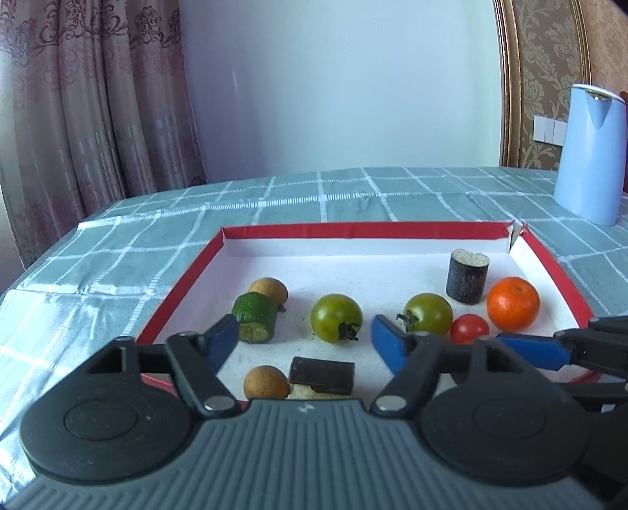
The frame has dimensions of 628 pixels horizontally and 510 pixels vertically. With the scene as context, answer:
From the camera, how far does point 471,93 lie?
2.653 ft

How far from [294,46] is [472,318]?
1098 millimetres

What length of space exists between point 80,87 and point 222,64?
2.015 ft

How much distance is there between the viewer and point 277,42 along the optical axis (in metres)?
0.909

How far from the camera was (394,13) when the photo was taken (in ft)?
2.456

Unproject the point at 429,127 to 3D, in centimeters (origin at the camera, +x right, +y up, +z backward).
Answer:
(45.0, 44.2, -93.0)

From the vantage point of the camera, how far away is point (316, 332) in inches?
7.38

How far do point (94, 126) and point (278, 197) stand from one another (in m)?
0.669

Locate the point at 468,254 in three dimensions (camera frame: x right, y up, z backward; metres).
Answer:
(0.138, -0.004, -0.220)

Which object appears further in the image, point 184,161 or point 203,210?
point 184,161

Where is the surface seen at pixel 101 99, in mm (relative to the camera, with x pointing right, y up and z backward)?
(-651, 478, -674)

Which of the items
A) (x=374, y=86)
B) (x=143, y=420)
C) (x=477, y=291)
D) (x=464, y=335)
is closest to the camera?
(x=143, y=420)

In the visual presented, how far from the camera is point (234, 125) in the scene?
3.680 feet

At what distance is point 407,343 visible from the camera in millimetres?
97

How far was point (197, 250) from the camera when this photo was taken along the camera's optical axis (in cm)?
33.4

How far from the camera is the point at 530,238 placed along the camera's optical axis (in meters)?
0.232

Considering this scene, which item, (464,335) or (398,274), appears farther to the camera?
(398,274)

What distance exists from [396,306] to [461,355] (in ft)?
0.470

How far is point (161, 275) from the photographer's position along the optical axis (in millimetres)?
292

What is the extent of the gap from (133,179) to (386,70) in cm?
96.0

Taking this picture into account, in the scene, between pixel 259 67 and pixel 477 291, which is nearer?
pixel 477 291

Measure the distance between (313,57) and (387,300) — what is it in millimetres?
1015

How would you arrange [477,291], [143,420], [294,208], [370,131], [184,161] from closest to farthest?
[143,420], [477,291], [294,208], [370,131], [184,161]
